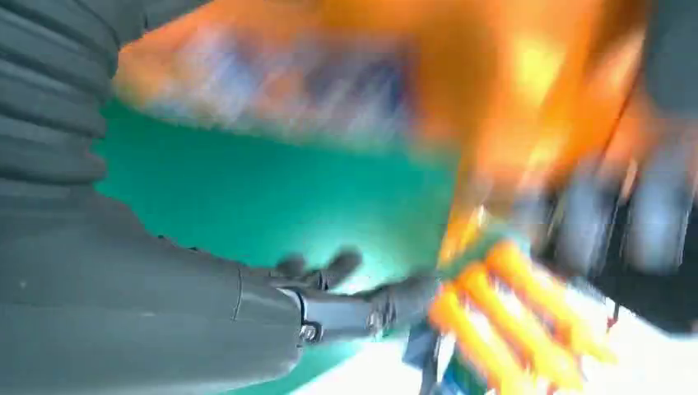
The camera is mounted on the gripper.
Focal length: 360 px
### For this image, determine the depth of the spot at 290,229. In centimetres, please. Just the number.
40.0

